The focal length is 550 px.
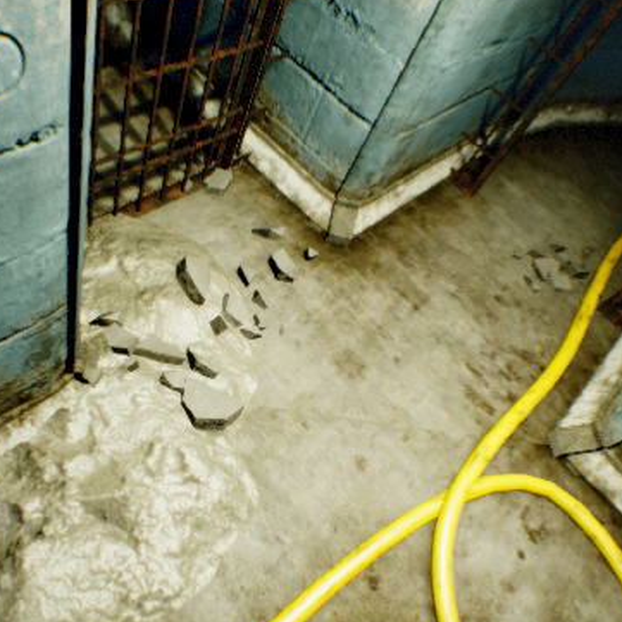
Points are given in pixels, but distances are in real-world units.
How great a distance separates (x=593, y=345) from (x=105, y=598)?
3.17 meters

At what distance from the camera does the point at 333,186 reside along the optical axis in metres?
3.21

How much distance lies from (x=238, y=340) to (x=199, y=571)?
1.06m

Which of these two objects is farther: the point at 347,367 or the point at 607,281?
the point at 607,281

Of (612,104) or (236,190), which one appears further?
(612,104)

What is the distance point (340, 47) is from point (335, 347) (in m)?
1.41

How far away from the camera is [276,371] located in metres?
2.58

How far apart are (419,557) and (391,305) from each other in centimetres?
137

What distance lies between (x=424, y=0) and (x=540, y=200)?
2253 mm

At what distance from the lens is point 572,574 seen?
8.30 feet

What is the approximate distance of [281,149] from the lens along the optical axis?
3313mm

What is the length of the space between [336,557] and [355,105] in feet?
6.97

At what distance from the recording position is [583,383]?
336cm

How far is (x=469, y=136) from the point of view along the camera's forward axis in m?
4.14

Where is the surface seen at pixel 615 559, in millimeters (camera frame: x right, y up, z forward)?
(1419, -1179, 2610)

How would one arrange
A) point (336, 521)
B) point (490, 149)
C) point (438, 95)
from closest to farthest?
point (336, 521)
point (438, 95)
point (490, 149)

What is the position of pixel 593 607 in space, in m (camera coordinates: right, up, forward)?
(1.27, -1.35, 2.47)

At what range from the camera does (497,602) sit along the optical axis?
7.54ft

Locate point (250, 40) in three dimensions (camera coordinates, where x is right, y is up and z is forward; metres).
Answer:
(-0.29, 1.19, 2.68)

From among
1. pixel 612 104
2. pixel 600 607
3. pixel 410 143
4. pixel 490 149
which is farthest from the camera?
pixel 612 104

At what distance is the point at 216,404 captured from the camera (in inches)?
85.5

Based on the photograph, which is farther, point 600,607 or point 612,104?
point 612,104

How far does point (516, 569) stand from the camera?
7.98ft
